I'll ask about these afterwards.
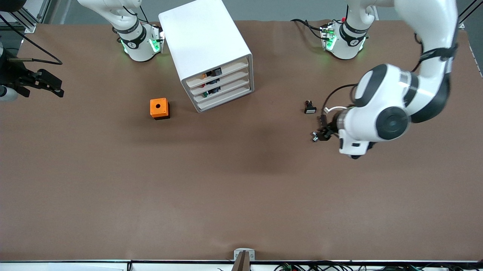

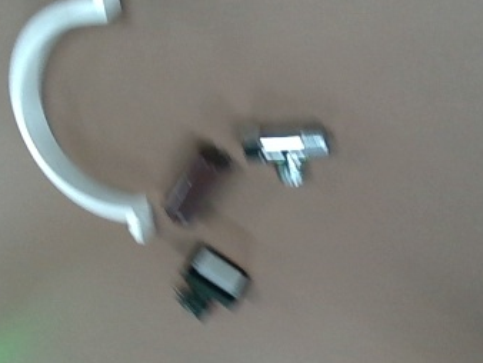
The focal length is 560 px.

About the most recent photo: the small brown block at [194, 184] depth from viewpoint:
40.8 cm
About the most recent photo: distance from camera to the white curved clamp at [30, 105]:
43.2 cm
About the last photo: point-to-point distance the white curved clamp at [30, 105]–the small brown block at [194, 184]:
14.2 cm
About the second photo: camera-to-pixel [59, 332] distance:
55.2 cm
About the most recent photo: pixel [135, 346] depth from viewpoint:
53.2 cm
